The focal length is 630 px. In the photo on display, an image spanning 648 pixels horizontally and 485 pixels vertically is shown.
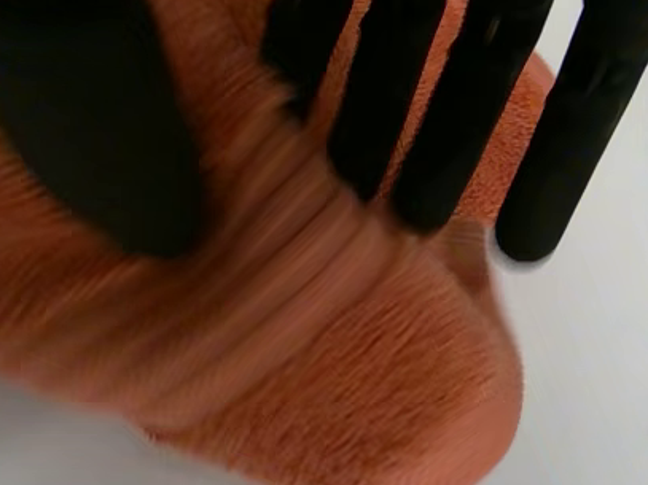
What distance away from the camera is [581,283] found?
24.0 cm

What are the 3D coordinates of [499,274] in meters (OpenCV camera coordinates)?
(0.060, 0.011, 0.216)

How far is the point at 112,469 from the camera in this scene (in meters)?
0.129

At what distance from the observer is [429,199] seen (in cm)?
13.7

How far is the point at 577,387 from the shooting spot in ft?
0.721

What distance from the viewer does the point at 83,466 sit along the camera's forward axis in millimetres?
126

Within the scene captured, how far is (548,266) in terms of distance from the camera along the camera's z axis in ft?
0.763

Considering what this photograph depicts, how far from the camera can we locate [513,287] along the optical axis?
0.218 metres

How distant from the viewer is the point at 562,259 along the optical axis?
23.9cm

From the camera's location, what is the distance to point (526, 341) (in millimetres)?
213

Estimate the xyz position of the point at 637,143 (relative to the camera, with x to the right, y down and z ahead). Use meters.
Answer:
(0.150, -0.047, 0.301)
